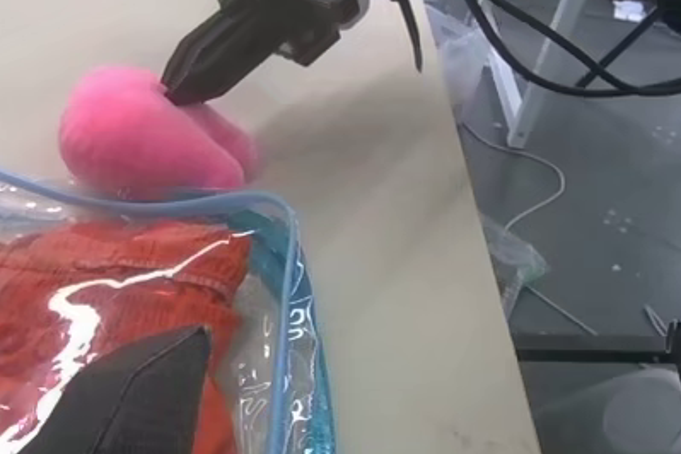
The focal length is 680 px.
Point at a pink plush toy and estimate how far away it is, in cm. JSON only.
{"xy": [128, 142], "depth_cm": 29.9}
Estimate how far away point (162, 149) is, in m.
0.31
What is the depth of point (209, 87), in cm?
32.4
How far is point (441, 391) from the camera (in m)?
0.28
